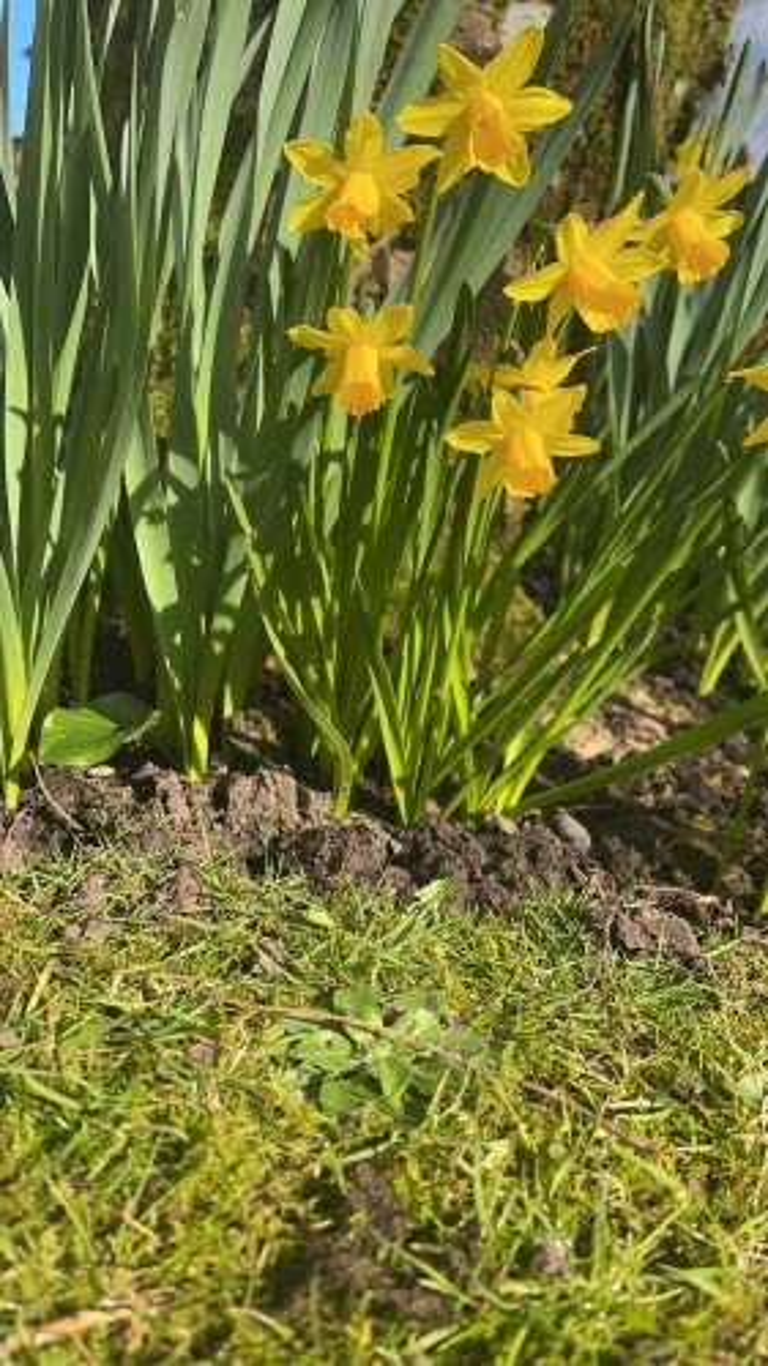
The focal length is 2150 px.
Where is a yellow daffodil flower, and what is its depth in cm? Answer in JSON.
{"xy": [487, 110], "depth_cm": 82.4}
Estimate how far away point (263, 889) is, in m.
0.908
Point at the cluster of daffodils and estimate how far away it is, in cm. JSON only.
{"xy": [569, 280], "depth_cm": 84.8}
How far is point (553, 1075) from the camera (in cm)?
82.3
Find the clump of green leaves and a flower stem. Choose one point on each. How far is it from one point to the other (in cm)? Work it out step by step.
Clump of green leaves: at (381, 1053), depth ≈ 80.9 cm
Flower stem: at (397, 381), depth ≈ 87.9 cm
Offset in the image plane ≈ 26.3 cm
Depth offset = 87.9 - 80.9 = 7.0 cm
Straight-line distance = sqrt(offset in the image plane^2 + depth offset^2) = sqrt(26.3^2 + 7.0^2) = 27.2 cm
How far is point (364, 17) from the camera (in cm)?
89.8
